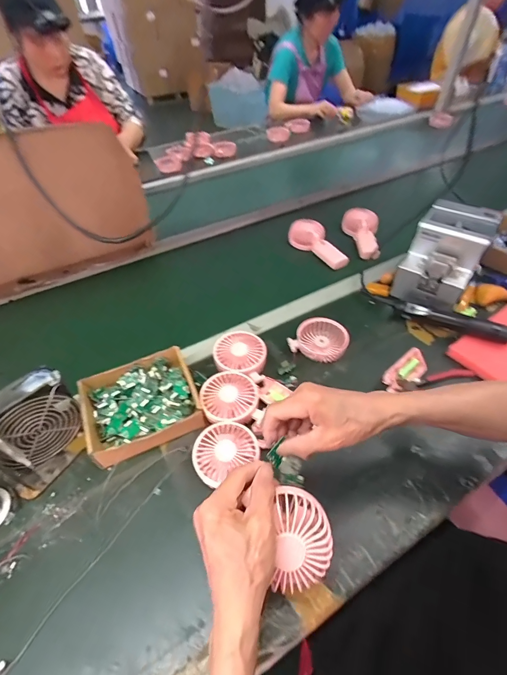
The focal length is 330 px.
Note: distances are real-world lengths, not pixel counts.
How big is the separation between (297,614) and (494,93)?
2019 mm

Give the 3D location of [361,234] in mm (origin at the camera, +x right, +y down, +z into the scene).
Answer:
(261, -250, 799)

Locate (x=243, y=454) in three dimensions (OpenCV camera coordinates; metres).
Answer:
(-0.014, 0.160, 0.448)

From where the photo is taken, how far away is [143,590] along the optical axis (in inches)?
14.94

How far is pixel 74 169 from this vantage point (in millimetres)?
720

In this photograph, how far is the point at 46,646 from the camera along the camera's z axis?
0.347m

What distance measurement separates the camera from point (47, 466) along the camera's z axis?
47.5 cm

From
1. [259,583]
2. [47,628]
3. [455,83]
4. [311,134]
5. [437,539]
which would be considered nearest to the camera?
[259,583]

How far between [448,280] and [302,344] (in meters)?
0.292

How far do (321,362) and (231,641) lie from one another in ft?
1.350

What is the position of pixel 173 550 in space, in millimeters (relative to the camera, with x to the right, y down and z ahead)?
(-99, 264, 408)

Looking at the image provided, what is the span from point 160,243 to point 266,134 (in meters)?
0.777

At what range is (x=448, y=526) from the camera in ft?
1.461

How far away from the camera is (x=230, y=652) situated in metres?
0.242

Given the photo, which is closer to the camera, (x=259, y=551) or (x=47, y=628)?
(x=259, y=551)

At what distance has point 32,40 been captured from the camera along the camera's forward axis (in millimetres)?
990

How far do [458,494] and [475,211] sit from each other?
1.663 ft

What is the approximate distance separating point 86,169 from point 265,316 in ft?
1.679

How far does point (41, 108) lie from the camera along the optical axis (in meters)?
1.133

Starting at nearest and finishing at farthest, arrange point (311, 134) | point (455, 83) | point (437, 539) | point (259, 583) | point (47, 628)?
point (259, 583) < point (47, 628) < point (437, 539) < point (311, 134) < point (455, 83)

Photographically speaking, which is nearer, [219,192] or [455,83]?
[219,192]

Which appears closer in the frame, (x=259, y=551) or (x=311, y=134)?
(x=259, y=551)

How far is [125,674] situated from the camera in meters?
0.333
